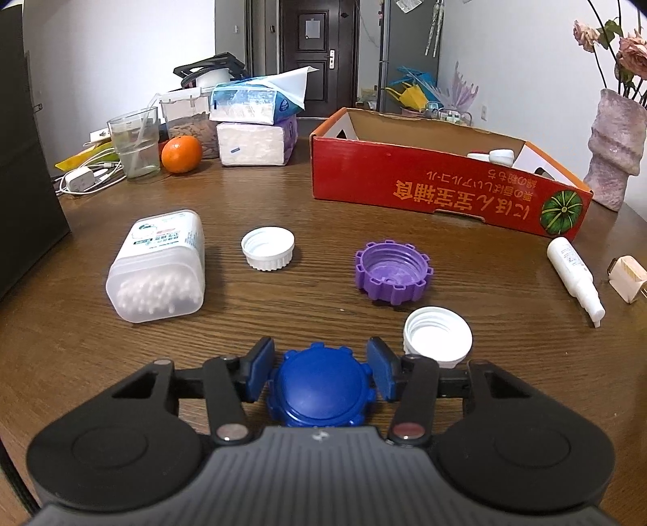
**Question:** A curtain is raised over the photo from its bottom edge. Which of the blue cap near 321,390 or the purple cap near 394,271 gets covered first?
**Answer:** the blue cap

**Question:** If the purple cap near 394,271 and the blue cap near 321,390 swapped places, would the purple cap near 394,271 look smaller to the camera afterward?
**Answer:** no

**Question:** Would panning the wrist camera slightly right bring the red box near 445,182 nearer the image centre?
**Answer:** yes

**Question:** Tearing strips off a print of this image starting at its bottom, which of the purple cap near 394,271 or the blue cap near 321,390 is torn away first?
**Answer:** the blue cap

